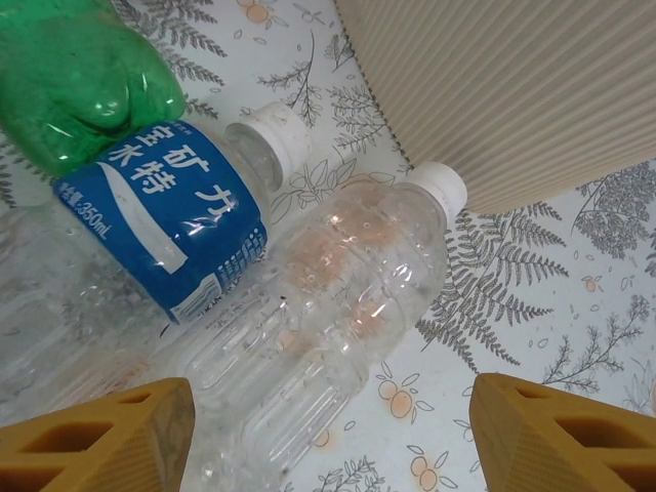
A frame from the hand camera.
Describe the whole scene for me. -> Two clear plastic bottles with white caps lie on a white surface printed with grey ferns and orange fruit, and one of them has a blue label. Part of a green plastic item is at the top left, and a beige ribbed surface fills the top right. Two yellow gripper fingers reach in from the bottom corners.
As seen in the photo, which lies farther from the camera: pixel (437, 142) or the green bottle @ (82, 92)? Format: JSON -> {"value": "pixel (437, 142)"}
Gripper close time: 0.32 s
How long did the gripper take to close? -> The gripper took 0.32 s to close.
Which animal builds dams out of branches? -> The beaver
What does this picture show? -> It shows plastic bottles lying on a plant-patterned surface, with the gripper's yellow fingers at the bottom edge.
